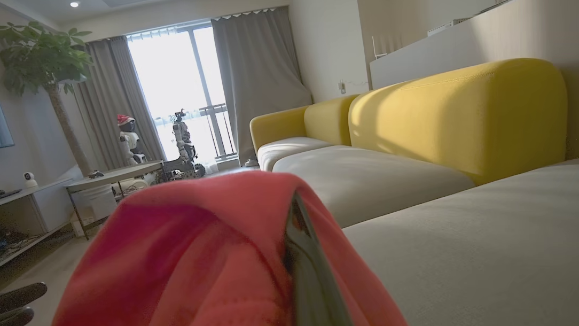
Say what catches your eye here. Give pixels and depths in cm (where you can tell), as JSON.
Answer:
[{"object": "low table", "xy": [114, 174], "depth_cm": 224.1}, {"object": "plant", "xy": [38, 59], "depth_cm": 225.9}, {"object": "red cloth", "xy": [193, 262]}]

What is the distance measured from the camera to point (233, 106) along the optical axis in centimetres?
363.9

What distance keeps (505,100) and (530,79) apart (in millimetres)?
89

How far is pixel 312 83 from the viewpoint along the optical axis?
3.441m

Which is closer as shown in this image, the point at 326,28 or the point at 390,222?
the point at 390,222

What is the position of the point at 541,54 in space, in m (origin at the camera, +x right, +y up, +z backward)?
(0.835, 0.358, -0.869)

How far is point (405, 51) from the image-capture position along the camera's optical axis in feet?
5.327

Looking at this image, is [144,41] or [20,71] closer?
[20,71]

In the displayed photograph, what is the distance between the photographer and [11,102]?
2148 mm

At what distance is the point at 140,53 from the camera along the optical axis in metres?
3.514

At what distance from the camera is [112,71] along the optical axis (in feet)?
10.870

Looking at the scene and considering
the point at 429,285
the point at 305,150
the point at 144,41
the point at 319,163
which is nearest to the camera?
the point at 429,285

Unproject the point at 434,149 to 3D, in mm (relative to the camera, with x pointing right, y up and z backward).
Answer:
(564, 51, -1054)

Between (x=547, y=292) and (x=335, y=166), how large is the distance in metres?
0.890

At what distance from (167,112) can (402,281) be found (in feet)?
12.810

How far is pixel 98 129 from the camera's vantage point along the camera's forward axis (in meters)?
3.295

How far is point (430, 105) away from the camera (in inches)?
40.74

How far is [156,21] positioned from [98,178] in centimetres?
240.1
